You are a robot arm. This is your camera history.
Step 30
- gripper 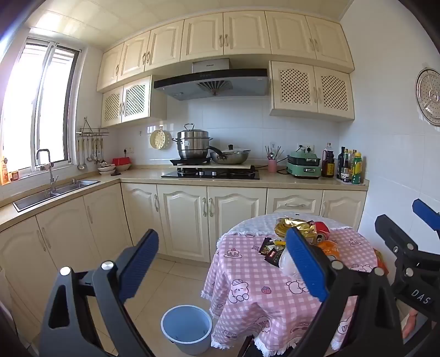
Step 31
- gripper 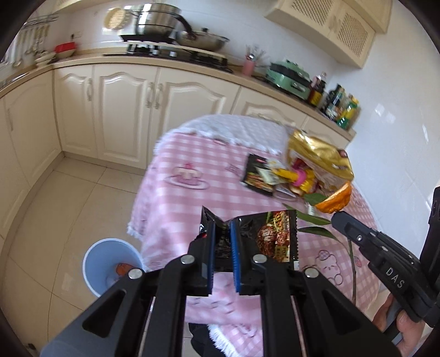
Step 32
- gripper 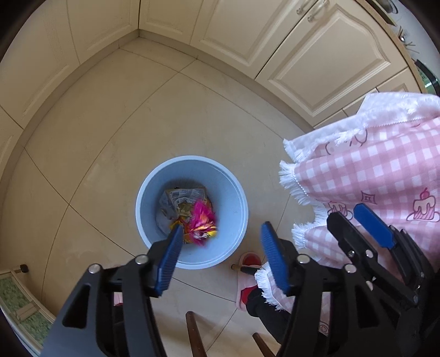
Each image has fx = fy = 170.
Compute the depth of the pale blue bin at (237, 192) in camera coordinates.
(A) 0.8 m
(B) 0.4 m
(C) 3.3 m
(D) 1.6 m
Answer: (B) 0.4 m
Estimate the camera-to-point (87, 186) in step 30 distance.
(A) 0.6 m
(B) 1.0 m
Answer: (B) 1.0 m
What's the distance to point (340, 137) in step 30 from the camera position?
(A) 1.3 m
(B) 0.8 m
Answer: (A) 1.3 m
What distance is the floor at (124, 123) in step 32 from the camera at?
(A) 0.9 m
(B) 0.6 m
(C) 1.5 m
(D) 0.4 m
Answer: (B) 0.6 m
